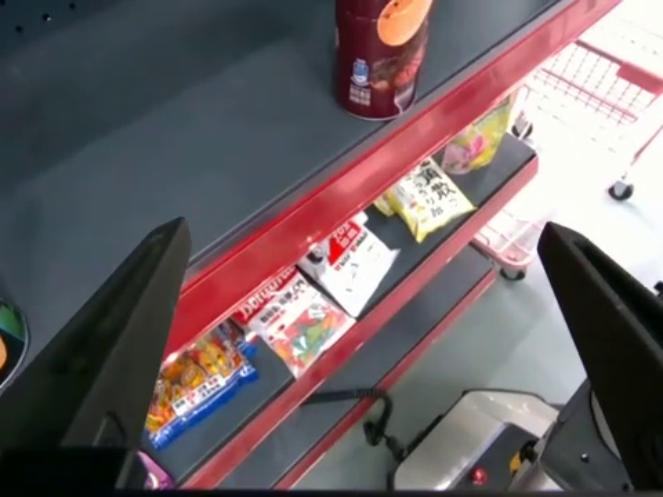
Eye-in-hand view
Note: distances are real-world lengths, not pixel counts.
the point at (529,199)–the point at (459,238) distance = 68.8 centimetres
the point at (341,162)–the point at (350,401) distance = 80.5 centimetres
the point at (459,238) camera distance = 79.3 centimetres
